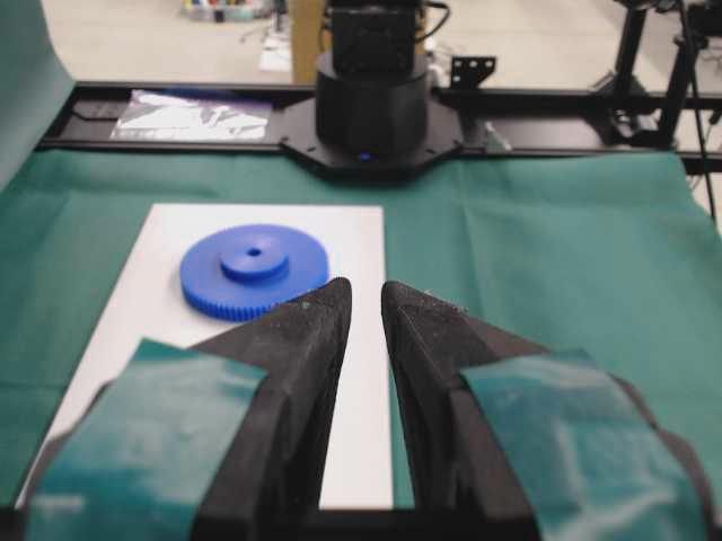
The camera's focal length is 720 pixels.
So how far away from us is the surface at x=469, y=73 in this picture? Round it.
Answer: 85 cm
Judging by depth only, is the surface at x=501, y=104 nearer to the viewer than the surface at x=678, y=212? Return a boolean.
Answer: false
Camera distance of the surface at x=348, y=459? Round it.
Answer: 41 cm
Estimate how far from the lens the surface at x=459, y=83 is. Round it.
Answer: 86 cm
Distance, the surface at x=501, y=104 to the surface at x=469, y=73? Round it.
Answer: 5 cm
